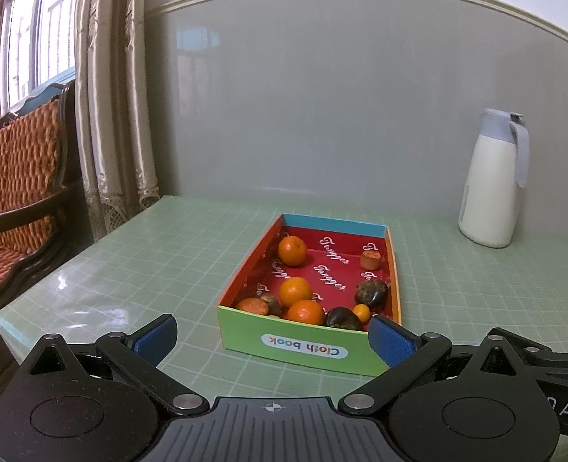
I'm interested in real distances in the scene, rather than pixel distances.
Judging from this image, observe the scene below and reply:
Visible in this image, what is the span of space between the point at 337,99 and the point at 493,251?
432 mm

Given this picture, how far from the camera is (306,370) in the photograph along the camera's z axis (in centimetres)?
24.3

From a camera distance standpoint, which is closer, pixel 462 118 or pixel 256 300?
pixel 256 300

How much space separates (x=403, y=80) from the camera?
501 millimetres

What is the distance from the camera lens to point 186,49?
59.0 cm

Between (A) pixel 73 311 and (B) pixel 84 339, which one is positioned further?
(A) pixel 73 311

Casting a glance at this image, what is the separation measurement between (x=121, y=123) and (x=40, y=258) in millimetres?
426

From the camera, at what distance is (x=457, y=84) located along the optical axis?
466 mm

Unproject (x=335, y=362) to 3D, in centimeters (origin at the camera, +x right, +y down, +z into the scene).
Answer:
(4.6, 11.5, 23.4)

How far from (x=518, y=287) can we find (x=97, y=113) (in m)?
0.911

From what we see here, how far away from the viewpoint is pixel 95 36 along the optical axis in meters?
0.466

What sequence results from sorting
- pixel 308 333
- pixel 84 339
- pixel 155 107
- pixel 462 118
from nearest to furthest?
pixel 308 333 → pixel 84 339 → pixel 462 118 → pixel 155 107

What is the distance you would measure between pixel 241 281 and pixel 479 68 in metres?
0.613

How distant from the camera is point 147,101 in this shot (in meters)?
0.668

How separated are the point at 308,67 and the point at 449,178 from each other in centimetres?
37.8

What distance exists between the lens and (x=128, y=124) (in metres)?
0.638

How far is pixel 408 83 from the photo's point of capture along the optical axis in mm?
499

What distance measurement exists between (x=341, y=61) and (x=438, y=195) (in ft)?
1.141

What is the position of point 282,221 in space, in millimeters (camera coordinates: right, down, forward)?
(-3, -14, 438)

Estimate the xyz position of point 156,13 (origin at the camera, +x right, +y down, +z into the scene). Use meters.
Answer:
(-0.329, -0.588, 0.560)

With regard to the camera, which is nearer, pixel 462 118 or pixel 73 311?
pixel 73 311

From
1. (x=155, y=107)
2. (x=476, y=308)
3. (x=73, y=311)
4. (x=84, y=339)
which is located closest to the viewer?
(x=84, y=339)

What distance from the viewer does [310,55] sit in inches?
21.01
